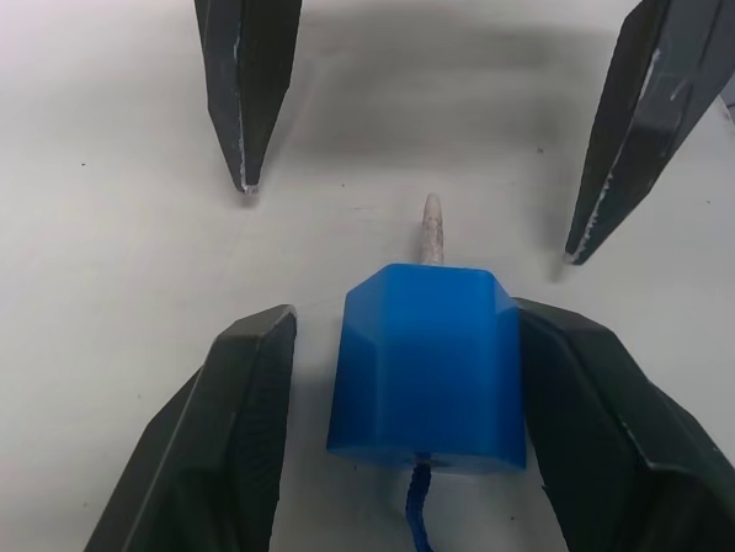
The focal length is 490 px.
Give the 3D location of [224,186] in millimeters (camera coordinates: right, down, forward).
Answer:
(-35, -22, 119)

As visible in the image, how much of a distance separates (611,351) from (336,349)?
0.170ft

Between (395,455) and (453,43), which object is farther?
(453,43)

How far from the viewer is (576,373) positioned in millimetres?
67

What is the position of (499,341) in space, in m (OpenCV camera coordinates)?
(0.022, 0.011, 0.080)

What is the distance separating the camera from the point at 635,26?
0.091 meters

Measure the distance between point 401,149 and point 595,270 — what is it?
54 millimetres

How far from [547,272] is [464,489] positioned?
4.9 centimetres

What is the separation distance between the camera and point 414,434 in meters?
0.074

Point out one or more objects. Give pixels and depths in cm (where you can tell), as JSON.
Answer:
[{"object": "dark-blue lace", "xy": [420, 521]}, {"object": "blue block", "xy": [427, 362], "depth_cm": 7.7}]

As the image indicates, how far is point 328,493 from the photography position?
0.087 metres

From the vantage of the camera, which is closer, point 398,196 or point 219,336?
point 219,336

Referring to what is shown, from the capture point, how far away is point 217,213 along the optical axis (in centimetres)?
11.5

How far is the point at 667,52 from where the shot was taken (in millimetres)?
83

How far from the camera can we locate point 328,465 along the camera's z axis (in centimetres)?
8.9

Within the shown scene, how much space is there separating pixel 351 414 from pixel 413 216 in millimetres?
52

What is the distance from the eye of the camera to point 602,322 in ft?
0.336

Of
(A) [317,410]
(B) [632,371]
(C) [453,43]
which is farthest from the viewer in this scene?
(C) [453,43]
